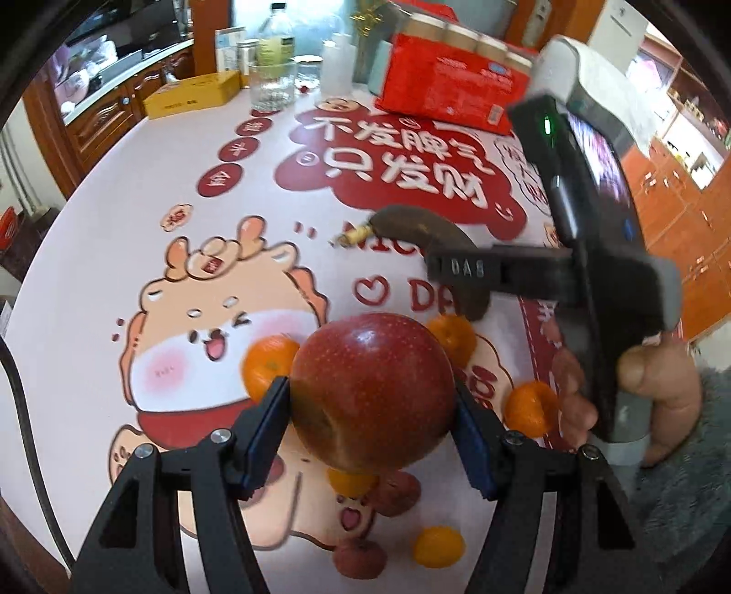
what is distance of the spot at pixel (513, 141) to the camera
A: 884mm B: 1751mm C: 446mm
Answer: C: 446mm
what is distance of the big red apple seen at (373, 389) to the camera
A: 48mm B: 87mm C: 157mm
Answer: B: 87mm
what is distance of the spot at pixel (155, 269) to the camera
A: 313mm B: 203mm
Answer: B: 203mm
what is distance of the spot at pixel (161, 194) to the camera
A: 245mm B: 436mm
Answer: A: 245mm
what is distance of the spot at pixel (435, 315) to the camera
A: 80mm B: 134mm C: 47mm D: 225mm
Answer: D: 225mm
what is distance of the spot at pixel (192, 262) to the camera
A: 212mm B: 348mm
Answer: A: 212mm
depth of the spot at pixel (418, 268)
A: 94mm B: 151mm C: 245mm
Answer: C: 245mm
